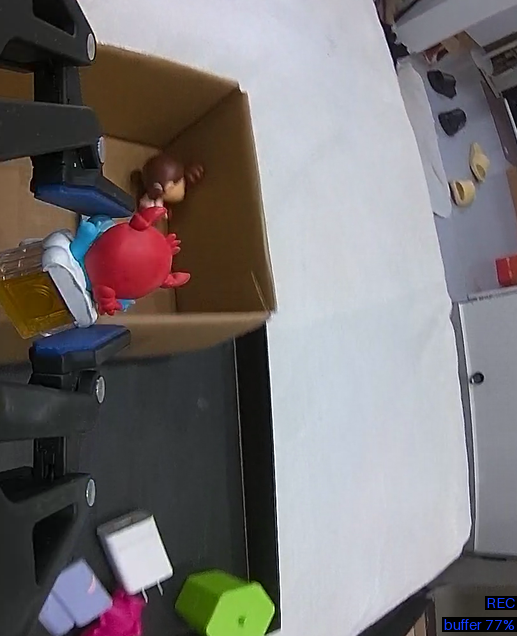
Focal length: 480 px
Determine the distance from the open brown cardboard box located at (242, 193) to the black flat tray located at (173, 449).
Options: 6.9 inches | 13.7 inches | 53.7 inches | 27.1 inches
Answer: 6.9 inches
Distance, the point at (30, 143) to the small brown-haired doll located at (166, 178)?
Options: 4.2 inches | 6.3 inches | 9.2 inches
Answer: 9.2 inches
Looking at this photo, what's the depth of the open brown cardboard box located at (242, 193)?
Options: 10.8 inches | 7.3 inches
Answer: 10.8 inches
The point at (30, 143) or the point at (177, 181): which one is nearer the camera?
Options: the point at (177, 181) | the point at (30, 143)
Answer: the point at (30, 143)
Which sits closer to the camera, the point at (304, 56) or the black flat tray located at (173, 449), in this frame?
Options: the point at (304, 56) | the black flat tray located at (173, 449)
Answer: the black flat tray located at (173, 449)
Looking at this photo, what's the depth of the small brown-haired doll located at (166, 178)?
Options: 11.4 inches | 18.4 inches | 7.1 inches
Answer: 11.4 inches
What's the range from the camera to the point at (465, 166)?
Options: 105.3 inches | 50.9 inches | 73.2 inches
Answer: 73.2 inches
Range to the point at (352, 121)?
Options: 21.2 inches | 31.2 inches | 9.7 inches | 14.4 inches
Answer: 21.2 inches
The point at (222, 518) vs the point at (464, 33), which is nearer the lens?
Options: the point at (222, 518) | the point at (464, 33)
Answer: the point at (222, 518)
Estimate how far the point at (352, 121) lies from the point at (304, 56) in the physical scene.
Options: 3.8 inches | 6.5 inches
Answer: 3.8 inches
